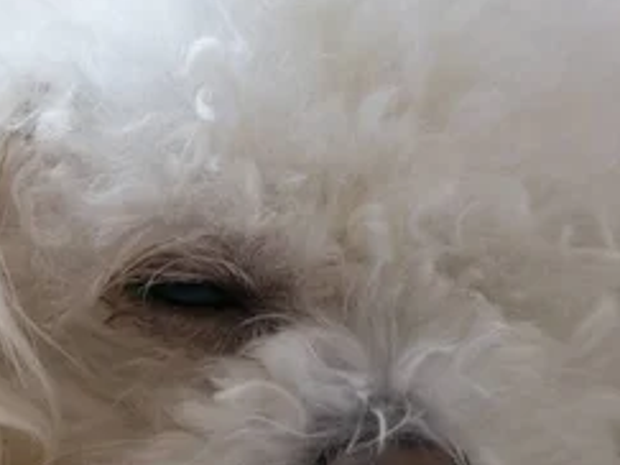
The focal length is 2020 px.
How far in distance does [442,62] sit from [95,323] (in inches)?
9.8

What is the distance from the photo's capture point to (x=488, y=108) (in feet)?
3.79

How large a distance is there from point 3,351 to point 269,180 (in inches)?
7.0

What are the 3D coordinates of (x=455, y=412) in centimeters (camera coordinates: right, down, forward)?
(8, 10, 110)

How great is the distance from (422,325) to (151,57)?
0.21 metres

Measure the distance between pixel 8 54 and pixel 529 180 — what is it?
0.31 metres

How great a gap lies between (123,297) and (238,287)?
7cm

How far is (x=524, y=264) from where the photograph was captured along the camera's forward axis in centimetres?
119

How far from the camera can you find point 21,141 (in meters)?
1.17

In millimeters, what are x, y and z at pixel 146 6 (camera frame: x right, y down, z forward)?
(-94, -129, 1157)

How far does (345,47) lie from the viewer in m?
1.13

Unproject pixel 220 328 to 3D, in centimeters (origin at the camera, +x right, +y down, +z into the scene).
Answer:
(-5, 5, 116)

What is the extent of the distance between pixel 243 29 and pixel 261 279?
0.47ft

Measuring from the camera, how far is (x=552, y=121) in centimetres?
119

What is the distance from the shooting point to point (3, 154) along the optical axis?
1159 millimetres

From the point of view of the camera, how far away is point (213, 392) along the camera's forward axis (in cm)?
112

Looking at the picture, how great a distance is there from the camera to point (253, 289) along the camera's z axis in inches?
45.5

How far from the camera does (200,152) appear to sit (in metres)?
1.12
